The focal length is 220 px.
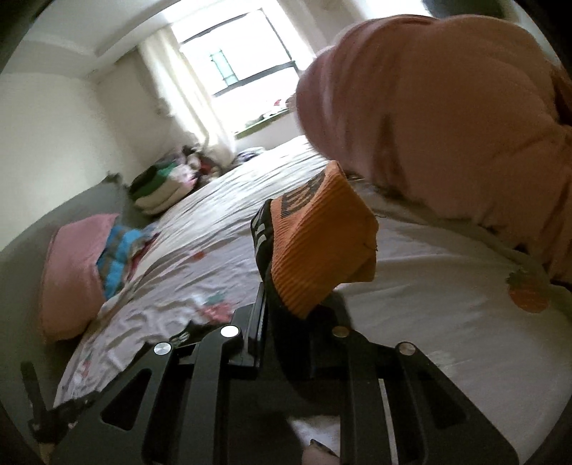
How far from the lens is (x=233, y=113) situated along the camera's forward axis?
2.847m

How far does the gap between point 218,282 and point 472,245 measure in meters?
0.472

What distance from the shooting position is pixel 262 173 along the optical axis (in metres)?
1.072

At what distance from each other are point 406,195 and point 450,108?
0.643 feet

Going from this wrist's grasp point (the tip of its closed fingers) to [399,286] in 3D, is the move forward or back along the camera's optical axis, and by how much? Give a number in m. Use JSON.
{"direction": "forward", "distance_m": 0.117}

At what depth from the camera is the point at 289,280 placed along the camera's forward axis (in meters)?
0.077

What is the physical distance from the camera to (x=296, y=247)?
2.97 inches

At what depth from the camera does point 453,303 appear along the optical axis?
0.185m

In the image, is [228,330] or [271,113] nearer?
[228,330]

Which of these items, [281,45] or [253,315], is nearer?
[253,315]

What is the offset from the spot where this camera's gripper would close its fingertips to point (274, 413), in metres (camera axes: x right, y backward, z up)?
(-0.012, -0.049, -0.155)

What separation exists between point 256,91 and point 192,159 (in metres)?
1.702

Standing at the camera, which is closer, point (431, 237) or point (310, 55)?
point (431, 237)

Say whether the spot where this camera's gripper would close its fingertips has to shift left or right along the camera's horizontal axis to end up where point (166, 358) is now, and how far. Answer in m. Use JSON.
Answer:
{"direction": "left", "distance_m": 0.040}

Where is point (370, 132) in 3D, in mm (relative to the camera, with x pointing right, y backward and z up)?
(127, -280, 150)

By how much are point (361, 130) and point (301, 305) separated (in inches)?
11.90

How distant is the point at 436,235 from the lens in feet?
0.848

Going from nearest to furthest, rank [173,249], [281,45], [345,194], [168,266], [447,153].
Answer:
1. [345,194]
2. [447,153]
3. [168,266]
4. [173,249]
5. [281,45]

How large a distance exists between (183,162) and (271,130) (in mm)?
1222

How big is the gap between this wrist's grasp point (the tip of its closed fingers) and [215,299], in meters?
0.332

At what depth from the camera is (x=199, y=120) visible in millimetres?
2153

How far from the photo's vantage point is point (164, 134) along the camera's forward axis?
220.8 centimetres

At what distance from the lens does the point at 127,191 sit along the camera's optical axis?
60.43 inches

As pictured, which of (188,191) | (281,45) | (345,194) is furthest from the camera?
(281,45)

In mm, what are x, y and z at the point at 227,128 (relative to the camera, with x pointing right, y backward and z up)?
(-642, -2230, 1208)

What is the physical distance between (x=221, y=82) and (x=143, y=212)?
2359 mm

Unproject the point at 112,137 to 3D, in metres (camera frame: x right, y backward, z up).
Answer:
(-2.038, -1.802, 1.148)
